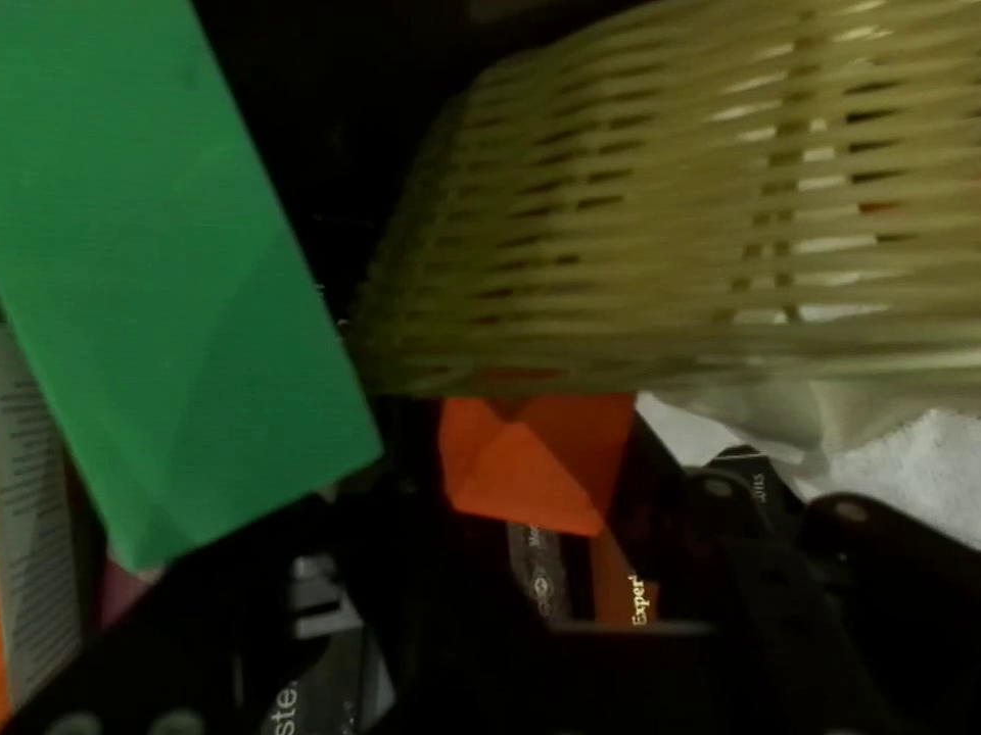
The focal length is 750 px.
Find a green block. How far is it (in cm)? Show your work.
Location: (66, 93)
Edge pixels: (1, 300), (266, 177)
Apparent span = √((266 − 1)² + (300 − 177)²) = 292 px
Real span ≈ 3.5 cm
Depth = focal length × real span ÷ apparent span = 750 × 3.5 ÷ 292 = 9.0 cm
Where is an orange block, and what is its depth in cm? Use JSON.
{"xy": [529, 450], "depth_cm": 14.6}
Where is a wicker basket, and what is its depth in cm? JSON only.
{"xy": [720, 190], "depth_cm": 10.6}
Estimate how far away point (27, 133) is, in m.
0.088
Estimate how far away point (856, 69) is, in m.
0.106
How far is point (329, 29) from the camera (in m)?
0.132
